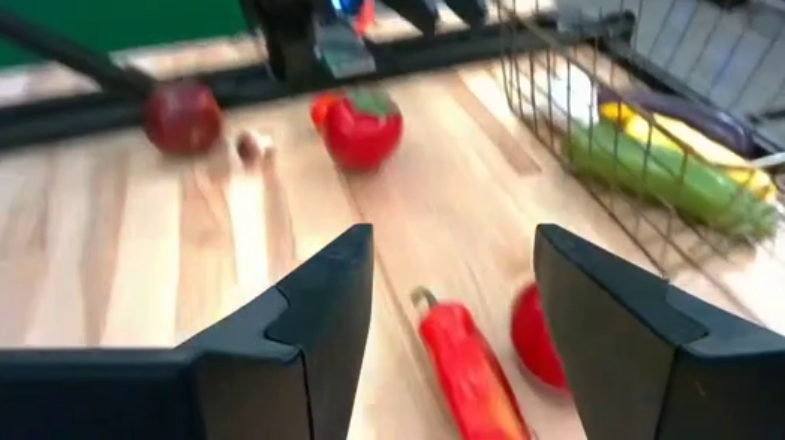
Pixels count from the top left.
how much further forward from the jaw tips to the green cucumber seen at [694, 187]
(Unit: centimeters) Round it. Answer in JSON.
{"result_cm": 24}
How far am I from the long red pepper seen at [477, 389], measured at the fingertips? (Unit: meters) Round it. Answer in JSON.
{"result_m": 0.17}
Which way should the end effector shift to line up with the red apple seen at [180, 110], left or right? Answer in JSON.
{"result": "left"}
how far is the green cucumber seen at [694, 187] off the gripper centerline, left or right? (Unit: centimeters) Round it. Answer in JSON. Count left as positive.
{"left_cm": -19}
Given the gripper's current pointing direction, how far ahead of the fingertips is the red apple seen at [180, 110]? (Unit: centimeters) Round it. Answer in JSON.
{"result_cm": 32}
